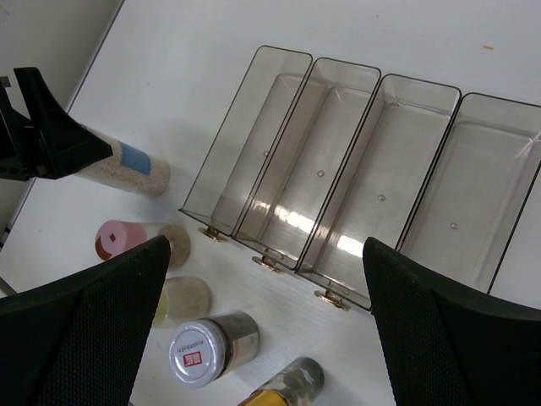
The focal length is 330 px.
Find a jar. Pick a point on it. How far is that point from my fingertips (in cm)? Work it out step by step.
Where the fingertips would meet: at (264, 243), depth ≈ 14.9 cm
Jar: at (209, 347), depth ≈ 31.1 cm
Ahead = object depth - fingertip depth = 31.1 - 14.9 = 16.2 cm
Right of the fingertips ≈ -5.9 cm
Down from the fingertips ≈ 11.9 cm
Total distance = √(ahead² + right² + down²) = √(16.2² + (-5.9)² + 11.9²) = 20.9 cm
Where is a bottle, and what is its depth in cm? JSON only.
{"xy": [296, 386], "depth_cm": 29.6}
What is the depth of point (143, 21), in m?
0.584
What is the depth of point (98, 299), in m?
0.091
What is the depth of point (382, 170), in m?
0.380
